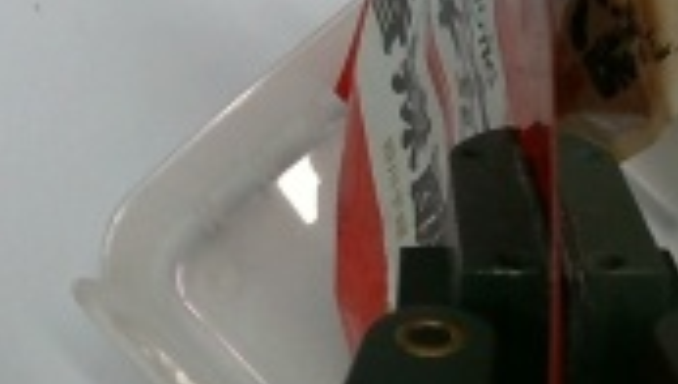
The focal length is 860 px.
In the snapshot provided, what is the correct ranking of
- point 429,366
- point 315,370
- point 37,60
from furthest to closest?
point 37,60, point 315,370, point 429,366

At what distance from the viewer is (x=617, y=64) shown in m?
0.19

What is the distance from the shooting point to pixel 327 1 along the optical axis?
0.33 m

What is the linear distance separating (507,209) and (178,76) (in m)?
0.24

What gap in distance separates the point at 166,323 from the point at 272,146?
0.07m

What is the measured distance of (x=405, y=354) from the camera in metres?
0.07

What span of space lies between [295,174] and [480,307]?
0.23m

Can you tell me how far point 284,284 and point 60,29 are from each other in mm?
123

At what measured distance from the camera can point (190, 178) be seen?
30.7cm

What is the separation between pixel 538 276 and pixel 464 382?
16mm

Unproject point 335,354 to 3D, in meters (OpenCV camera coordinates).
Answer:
(0.000, 0.055, 0.294)

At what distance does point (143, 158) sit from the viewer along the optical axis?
0.31m

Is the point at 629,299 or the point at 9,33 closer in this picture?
the point at 629,299

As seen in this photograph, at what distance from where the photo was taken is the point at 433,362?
7.0cm

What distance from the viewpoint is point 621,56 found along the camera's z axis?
7.31 inches

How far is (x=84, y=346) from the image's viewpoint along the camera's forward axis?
0.29 meters

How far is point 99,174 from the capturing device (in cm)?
30.6

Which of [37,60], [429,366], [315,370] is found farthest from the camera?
[37,60]

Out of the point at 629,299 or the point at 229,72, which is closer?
the point at 629,299

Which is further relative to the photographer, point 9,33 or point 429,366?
point 9,33

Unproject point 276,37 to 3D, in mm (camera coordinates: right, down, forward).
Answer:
(-22, -58, 323)

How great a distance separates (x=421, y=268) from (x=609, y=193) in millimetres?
22

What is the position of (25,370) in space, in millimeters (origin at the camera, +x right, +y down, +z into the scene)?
(-98, 56, 288)
